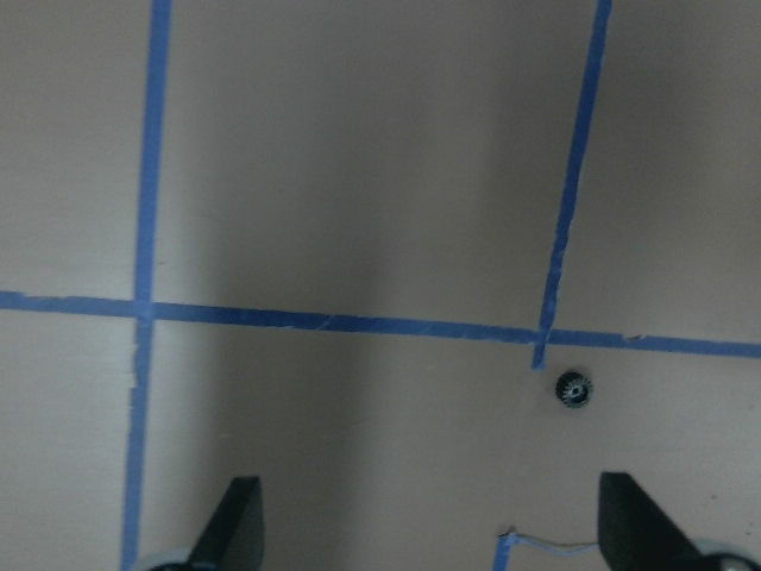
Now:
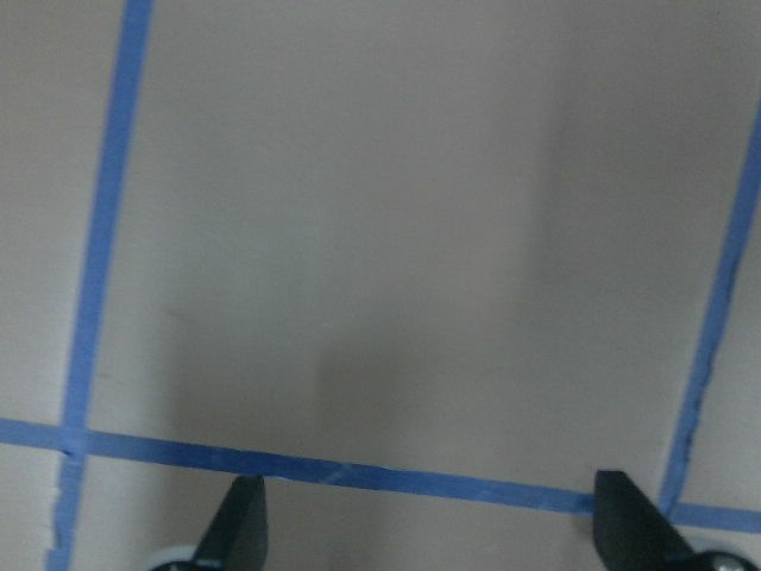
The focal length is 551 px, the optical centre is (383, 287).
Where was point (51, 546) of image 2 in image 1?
[134, 385]
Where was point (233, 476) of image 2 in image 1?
[257, 329]
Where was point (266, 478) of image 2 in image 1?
[279, 328]
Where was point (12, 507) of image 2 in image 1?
[103, 360]
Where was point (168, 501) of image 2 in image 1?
[214, 348]
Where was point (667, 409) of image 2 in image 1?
[542, 267]
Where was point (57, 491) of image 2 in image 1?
[135, 346]
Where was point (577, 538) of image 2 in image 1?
[487, 355]
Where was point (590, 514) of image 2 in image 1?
[495, 339]
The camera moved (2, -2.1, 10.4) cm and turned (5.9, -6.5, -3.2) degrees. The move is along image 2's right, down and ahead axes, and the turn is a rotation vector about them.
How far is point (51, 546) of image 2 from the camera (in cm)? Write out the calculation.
Same point in image 1: (134, 385)
Lens distortion: small
Corrected for the turn = (134, 385) rotated by (-5.9, 6.5, 3.2) degrees = (195, 427)
Parallax in x = 195 - 51 = 144 px
Pixels from centre = 195 - 383 = -188 px
Depth = (focal length × move right - pixels from centre × move ahead) / parallax = (551 × 2 - (-188) × 10.4) / 144 = (1102 - (-1955.2)) / 144 = 3057.2 / 144 = 21.2 cm
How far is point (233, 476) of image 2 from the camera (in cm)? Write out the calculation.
Same point in image 1: (257, 329)
Lens distortion: small
Corrected for the turn = (257, 329) rotated by (-5.9, 6.5, 3.2) degrees = (317, 380)
Parallax in y = 380 - 476 = -96 px
Pixels from centre = 380 - 287 = 93 px
Depth = (focal length × move down - pixels from centre × move ahead) / parallax = (551 × (-2.1) - 93 × 10.4) / (-96) = (-1157.1 - 967.2) / (-96) = -2124.3 / (-96) = 22.1 cm
